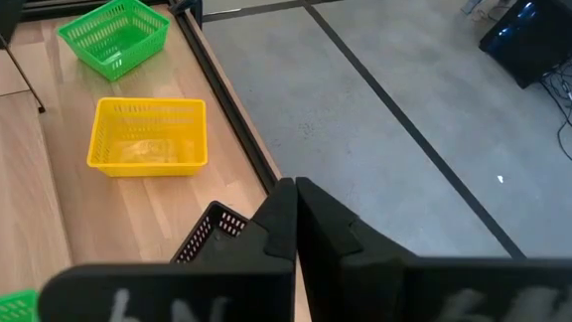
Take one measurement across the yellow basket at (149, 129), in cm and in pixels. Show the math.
True size ≈ 15.3 cm
Edge pixels: (91, 137), (206, 137)
Size in the image = 206 − 91 = 115 px
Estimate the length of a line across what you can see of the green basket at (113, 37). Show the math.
True size ≈ 12.1 cm
Edge pixels: (100, 7), (138, 64)
Size in the image = √((138 − 100)² + (64 − 7)²) = 69 px
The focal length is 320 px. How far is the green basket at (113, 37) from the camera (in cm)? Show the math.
Distance from the camera = focal length × true size ÷ size in the image = 320 × 12.1 ÷ 69 = 56.1 cm
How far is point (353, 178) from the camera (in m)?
1.474
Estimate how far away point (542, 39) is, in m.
1.953
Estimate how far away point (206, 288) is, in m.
0.033
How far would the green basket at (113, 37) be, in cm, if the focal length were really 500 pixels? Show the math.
Distance from the camera = focal length × true size ÷ size in the image = 500 × 12.1 ÷ 69 = 87.7 cm
